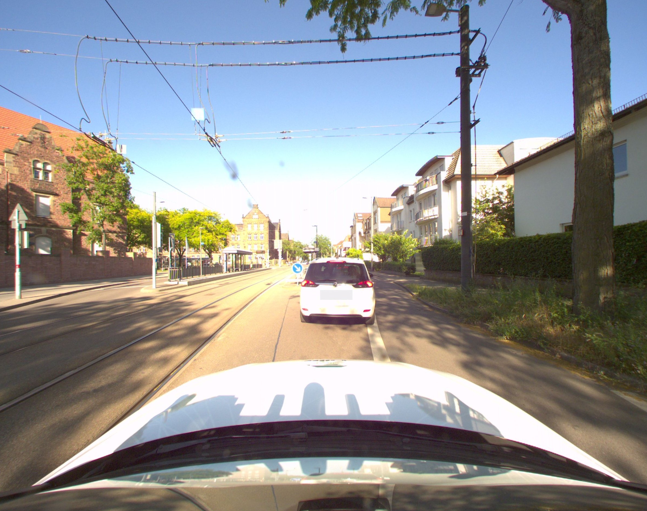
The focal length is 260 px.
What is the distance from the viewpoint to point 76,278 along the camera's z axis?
2132 centimetres

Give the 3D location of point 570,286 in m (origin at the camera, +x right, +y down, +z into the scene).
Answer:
(4.53, 0.56, 4.85)

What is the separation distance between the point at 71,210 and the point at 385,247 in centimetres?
3600

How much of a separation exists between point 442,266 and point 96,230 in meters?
42.3

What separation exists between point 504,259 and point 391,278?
10774 millimetres

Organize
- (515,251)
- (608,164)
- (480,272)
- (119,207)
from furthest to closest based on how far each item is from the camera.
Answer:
(119,207)
(480,272)
(515,251)
(608,164)

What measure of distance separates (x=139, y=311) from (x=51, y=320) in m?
2.06

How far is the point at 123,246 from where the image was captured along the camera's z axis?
125ft

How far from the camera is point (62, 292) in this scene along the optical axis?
1410cm

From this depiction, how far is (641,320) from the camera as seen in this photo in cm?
415

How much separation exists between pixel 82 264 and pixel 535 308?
2979 cm

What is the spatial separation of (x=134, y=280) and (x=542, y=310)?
29573 mm

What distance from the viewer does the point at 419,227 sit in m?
30.2

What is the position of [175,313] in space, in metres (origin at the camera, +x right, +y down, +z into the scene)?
(-4.50, 1.76, 7.96)

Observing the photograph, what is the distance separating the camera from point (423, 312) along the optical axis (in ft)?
25.7

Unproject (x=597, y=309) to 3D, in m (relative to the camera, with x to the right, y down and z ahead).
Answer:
(4.66, 0.91, 4.51)

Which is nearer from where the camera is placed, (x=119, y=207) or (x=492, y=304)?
(x=492, y=304)

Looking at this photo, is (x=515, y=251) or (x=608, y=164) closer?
(x=608, y=164)

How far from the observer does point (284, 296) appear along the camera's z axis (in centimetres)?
1160

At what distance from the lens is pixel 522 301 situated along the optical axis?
5578 mm

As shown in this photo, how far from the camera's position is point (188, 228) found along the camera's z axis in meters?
53.9

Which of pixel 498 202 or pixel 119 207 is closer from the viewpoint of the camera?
pixel 498 202

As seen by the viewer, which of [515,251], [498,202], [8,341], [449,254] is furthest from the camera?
[498,202]
